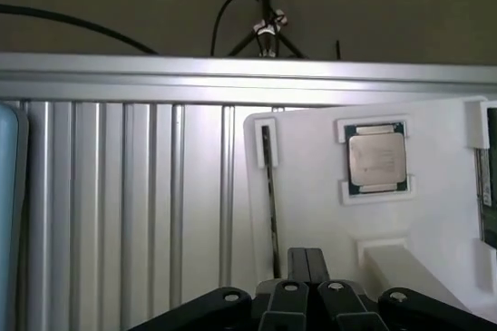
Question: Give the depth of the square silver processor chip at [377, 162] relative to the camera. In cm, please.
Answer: 26.6 centimetres.

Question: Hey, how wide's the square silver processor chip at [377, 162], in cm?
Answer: 4.2 centimetres.

